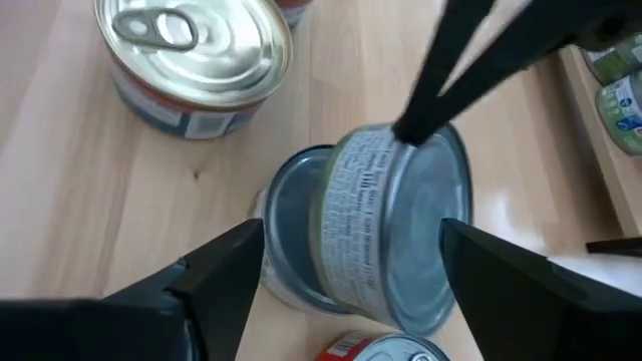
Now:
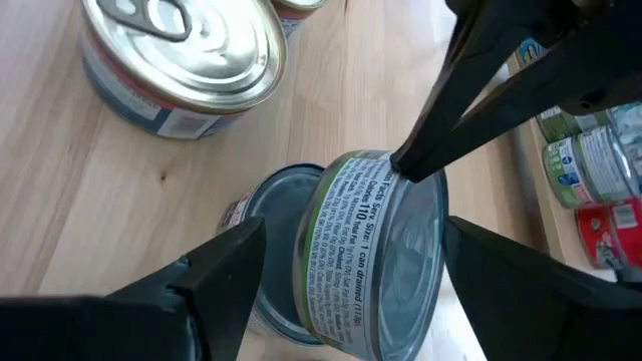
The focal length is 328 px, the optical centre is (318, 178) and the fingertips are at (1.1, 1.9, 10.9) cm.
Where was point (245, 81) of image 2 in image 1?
[255, 75]
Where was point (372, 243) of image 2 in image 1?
[377, 208]
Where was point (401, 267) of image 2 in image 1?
[417, 230]
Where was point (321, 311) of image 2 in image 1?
[337, 277]
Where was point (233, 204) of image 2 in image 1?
[259, 191]
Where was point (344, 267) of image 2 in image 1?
[353, 234]
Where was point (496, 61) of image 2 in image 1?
[481, 11]
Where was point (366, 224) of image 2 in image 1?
[370, 191]
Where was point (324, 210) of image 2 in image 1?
[332, 183]
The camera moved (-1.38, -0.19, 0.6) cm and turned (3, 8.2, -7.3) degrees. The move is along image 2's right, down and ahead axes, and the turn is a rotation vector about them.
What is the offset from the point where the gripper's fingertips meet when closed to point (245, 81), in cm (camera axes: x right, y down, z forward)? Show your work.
In image 1: (255, 75)
Lens distortion: small
With the camera's turn undone = (255, 75) rotated by (-3, -8.2, 7.3) degrees = (219, 80)
Disparity in x = 219 - 245 = -26 px
Pixels from centre = 219 - 318 = -99 px
Depth = (focal length * move right - pixels from centre * move ahead) / disparity = (328 * (-1.38) - (-99) * 0.6) / (-26) = (-452.64 - (-59.4)) / (-26) = -393.24 / (-26) = 15.1 cm
Right of the camera = (x - centre x) * depth / focal length = (245 - 318) * 15.1 / 328 = -3.4 cm
Down from the camera = (y - centre y) * depth / focal length = (81 - 178) * 15.1 / 328 = -4.5 cm
From the fingertips = (right, down, depth) - fingertips = (-3.4, -4.5, 15.1) - (1.1, 1.9, 10.9) = (-4.5, -6.4, 4.2) cm
Between the fingers? no
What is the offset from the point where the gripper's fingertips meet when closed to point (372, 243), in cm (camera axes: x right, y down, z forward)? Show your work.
In image 1: (377, 208)
Lens distortion: small
With the camera's turn undone = (377, 208) rotated by (-3, -8.2, 7.3) degrees = (324, 229)
Disparity in x = 324 - 372 = -48 px
Pixels from centre = 324 - 318 = 6 px
Depth = (focal length * move right - pixels from centre * move ahead) / disparity = (328 * (-1.38) - 6 * 0.6) / (-48) = (-452.64 - 3.6) / (-48) = -456.24 / (-48) = 9.5 cm
Right of the camera = (x - centre x) * depth / focal length = (372 - 318) * 9.5 / 328 = 1.6 cm
Down from the camera = (y - centre y) * depth / focal length = (243 - 178) * 9.5 / 328 = 1.9 cm
From the fingertips = (right, down, depth) - fingertips = (1.6, 1.9, 9.5) - (1.1, 1.9, 10.9) = (0.5, 0.0, -1.4) cm
Between the fingers? yes
